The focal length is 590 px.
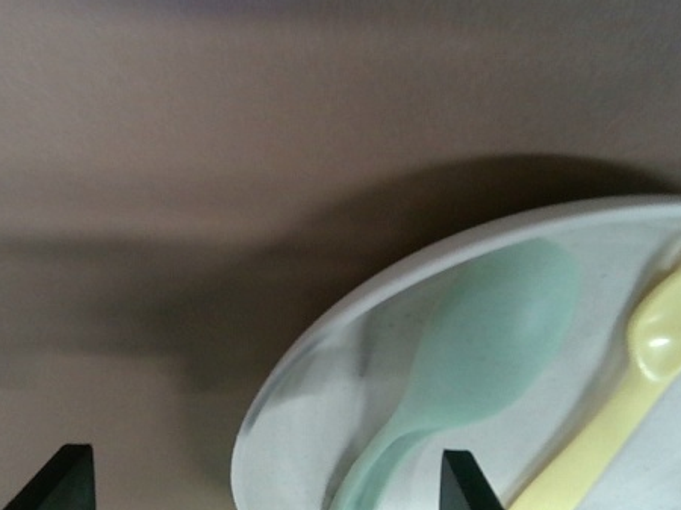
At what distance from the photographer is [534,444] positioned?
0.708 feet

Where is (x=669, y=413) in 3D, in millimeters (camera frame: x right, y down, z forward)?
(116, 56, 212)

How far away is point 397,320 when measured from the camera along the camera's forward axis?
0.175 meters

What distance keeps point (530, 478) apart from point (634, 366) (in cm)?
7.1

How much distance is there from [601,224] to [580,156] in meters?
0.019

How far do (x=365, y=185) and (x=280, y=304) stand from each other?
45 millimetres

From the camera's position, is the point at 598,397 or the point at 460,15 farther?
the point at 598,397

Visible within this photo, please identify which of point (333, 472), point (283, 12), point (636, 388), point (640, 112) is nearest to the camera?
point (283, 12)

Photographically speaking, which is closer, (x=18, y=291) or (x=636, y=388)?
(x=18, y=291)

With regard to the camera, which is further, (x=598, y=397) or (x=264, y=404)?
(x=598, y=397)

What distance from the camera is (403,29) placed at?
12.7 cm

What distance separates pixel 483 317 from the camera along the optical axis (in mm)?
150

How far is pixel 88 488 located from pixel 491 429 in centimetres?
13.3

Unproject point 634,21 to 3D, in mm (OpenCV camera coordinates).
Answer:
(64, -51, 131)

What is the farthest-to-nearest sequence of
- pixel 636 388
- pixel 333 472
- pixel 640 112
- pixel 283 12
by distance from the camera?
pixel 333 472, pixel 636 388, pixel 640 112, pixel 283 12

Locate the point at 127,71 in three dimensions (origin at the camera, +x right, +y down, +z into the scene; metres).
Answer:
(-0.047, -0.040, 0.126)

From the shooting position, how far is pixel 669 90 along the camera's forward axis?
0.142 meters

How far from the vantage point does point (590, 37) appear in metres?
0.132

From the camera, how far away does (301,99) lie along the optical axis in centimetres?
13.4

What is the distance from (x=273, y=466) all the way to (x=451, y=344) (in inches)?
3.17

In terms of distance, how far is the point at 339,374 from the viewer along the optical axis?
0.603 feet

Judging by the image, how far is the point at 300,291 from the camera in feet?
0.554

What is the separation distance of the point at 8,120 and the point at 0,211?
0.085ft
